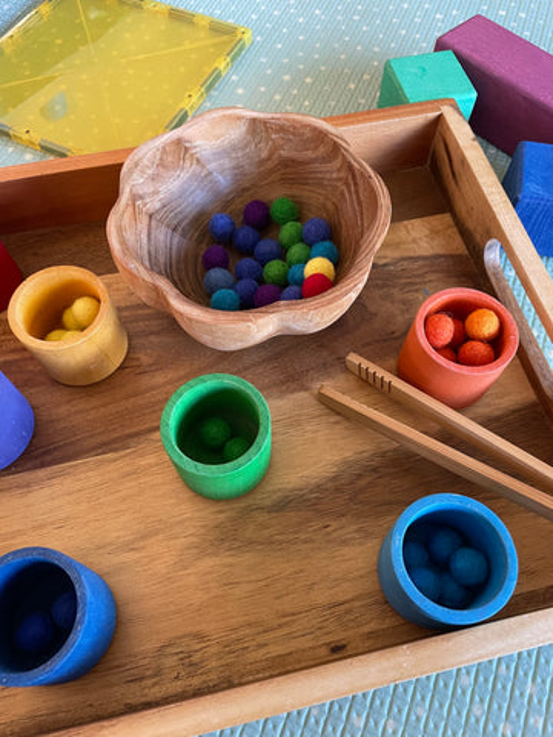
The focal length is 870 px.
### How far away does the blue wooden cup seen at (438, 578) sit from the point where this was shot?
0.425 m

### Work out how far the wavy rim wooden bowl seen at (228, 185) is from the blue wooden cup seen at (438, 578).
0.264 m

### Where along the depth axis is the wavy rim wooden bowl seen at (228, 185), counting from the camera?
0.532 m

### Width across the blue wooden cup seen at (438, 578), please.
0.066 m

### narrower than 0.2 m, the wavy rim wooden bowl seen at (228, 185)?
yep

